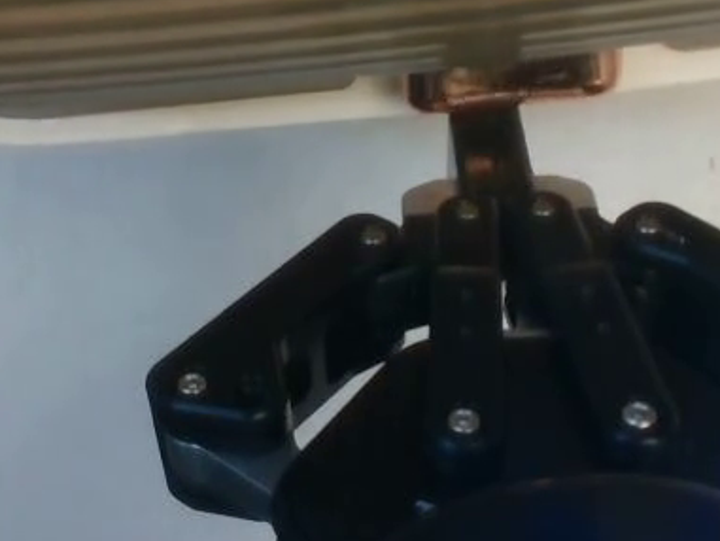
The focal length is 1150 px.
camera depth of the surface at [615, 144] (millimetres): 396
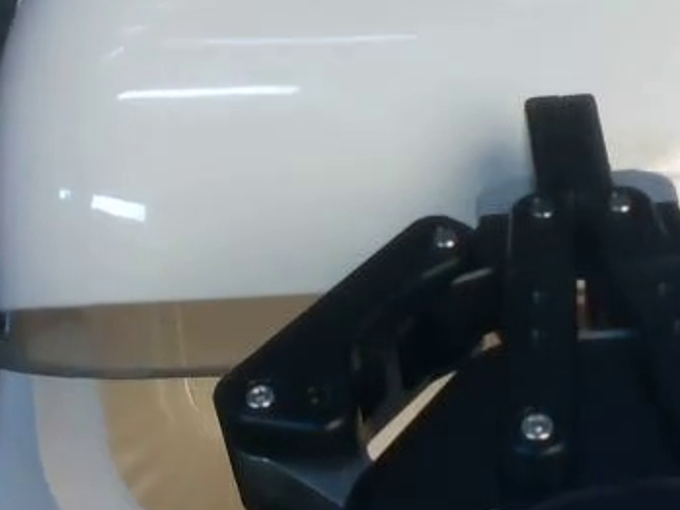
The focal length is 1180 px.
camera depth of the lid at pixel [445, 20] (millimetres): 280
